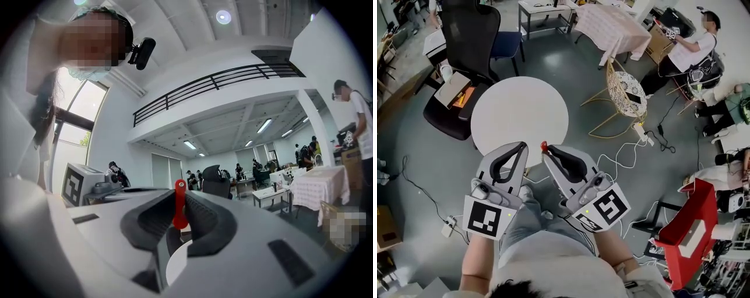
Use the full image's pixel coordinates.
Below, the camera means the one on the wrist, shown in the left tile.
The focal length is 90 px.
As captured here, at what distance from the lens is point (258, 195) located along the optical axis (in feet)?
4.053

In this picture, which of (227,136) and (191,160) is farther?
(191,160)

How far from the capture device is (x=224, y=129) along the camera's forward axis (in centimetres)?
339.7

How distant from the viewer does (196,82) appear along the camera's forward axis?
2.351 meters

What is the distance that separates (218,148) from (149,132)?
4.471 meters

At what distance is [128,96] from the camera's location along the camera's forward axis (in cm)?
310.1

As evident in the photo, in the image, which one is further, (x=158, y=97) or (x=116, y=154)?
(x=158, y=97)

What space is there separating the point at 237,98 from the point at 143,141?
3517mm

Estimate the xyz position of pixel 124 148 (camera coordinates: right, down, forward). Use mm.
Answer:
(-2009, -22, 2712)

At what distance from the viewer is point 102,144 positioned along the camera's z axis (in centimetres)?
202.3

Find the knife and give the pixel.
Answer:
(181,204)

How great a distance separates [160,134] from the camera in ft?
10.637

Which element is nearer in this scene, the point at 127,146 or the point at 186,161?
the point at 127,146

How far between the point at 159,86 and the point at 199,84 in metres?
1.807

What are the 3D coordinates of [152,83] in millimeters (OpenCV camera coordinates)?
(-1343, -2906, 3326)

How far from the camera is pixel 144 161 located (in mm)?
3470

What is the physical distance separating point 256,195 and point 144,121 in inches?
134.91

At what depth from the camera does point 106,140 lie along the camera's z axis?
217.5 cm
